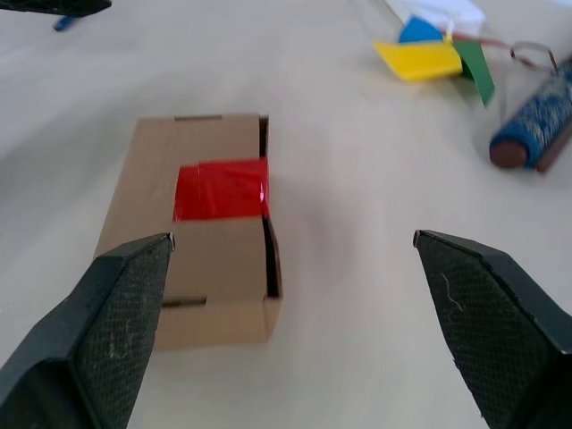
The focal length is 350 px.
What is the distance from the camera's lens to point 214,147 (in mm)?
238

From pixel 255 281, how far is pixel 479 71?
1.083 ft

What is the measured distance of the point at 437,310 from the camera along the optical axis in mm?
90

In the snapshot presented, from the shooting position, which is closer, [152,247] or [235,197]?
[152,247]

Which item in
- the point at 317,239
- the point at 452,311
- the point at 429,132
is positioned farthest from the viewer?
the point at 429,132

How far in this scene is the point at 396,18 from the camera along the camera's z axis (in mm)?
475

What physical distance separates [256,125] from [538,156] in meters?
0.23

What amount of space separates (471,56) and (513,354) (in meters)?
0.39

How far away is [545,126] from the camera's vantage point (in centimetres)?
28.7

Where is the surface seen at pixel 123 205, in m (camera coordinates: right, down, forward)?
(-0.092, -0.006, 0.208)

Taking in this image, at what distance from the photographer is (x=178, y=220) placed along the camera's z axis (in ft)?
0.65

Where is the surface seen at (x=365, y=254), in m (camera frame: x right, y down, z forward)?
(0.059, 0.027, 0.245)

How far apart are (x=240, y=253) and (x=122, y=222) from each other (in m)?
0.07

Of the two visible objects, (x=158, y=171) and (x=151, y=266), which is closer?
(x=151, y=266)

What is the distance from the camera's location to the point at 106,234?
195 mm

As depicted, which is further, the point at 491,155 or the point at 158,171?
the point at 491,155

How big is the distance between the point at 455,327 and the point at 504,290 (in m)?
0.02

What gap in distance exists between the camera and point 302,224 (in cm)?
26.2

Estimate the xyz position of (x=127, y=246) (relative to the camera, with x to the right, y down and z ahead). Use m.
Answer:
(-0.036, 0.007, 0.082)

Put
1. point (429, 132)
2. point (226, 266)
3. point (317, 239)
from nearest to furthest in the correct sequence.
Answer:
point (226, 266)
point (317, 239)
point (429, 132)

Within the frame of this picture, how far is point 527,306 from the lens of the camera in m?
0.06

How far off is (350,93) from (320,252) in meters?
0.20

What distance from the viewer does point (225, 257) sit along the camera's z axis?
0.601 feet
